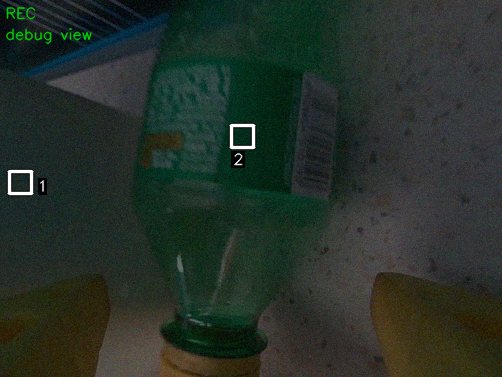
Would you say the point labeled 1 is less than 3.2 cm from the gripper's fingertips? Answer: no
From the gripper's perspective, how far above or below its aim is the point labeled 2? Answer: 4 cm up
